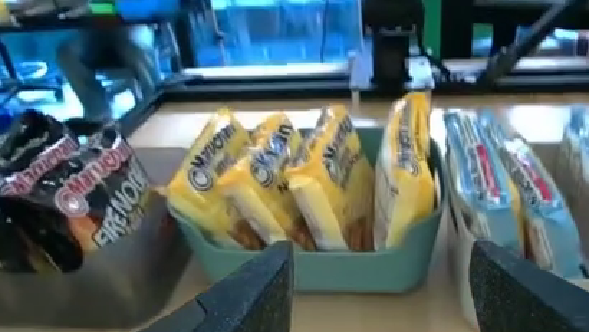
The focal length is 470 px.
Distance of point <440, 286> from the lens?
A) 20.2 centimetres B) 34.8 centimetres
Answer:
B)
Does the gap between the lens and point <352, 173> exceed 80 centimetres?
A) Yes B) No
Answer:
B)
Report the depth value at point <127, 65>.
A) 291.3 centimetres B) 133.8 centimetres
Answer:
A)
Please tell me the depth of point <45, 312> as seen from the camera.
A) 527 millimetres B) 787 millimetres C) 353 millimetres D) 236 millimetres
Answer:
C)
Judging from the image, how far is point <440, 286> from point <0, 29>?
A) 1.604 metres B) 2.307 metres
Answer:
B)
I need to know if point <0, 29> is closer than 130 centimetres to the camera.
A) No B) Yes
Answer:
A)
